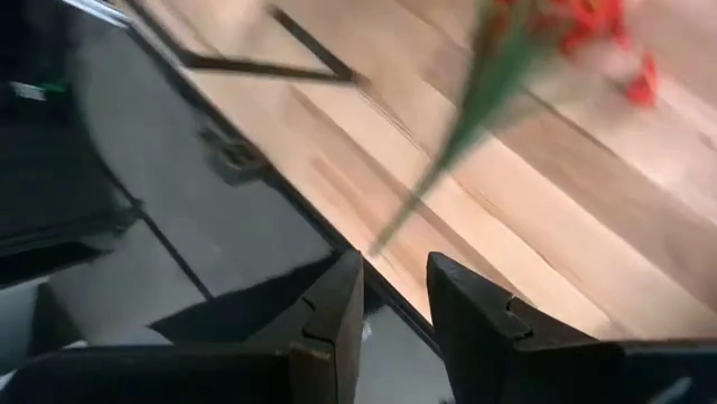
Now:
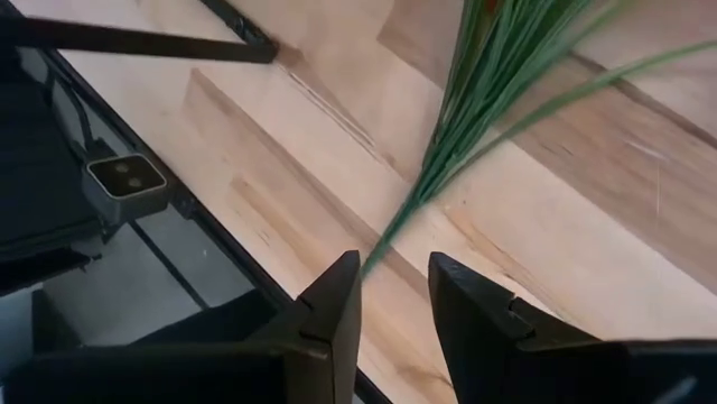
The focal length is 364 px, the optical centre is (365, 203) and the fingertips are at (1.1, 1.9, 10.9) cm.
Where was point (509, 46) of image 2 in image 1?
[493, 85]
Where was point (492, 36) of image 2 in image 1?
[480, 76]
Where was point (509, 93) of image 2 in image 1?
[493, 111]
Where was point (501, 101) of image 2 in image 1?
[489, 115]
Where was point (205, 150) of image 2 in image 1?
[293, 139]
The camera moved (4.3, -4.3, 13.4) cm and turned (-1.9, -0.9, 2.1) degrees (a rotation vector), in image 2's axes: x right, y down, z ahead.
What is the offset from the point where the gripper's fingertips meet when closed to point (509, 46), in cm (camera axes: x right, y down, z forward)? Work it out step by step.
In image 1: (493, 85)
Lens distortion: small
Corrected for the turn = (493, 85) rotated by (1.9, 0.9, -2.1) degrees = (496, 66)
Shift in y = 66 - 46 = 20 px
Pixels from centre = 66 - 203 = -137 px
Depth = (focal length * move down - pixels from centre * move ahead) / shift = (364 * (-4.3) - (-137) * 13.4) / 20 = (-1565.2 - (-1835.8)) / 20 = 270.6 / 20 = 13.5 cm
Right of the camera = (x - centre x) * depth / focal length = (509 - 365) * 13.5 / 364 = 5.3 cm
Down from the camera = (y - centre y) * depth / focal length = (46 - 203) * 13.5 / 364 = -5.8 cm
From the fingertips = (right, down, depth) - fingertips = (5.3, -5.8, 13.5) - (1.1, 1.9, 10.9) = (4.2, -7.7, 2.6) cm
Would closing now pinch that exact spot? no
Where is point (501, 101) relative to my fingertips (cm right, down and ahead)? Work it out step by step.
In image 1: (489, 115)
Lens distortion: small
Corrected for the turn = (489, 115) rotated by (1.9, 0.9, -2.1) degrees = (493, 97)
Shift in x = 493 - 501 = -8 px, too small to triangulate
Estimated depth ≈ 15.0 cm
Right of the camera = (x - centre x) * depth / focal length = (501 - 365) * 15.0 / 364 = 5.6 cm
Down from the camera = (y - centre y) * depth / focal length = (101 - 203) * 15.0 / 364 = -4.2 cm
From the fingertips = (right, down, depth) - fingertips = (5.6, -4.2, 15.0) - (1.1, 1.9, 10.9) = (4.5, -6.1, 4.1) cm
Would closing now pinch that exact spot? no
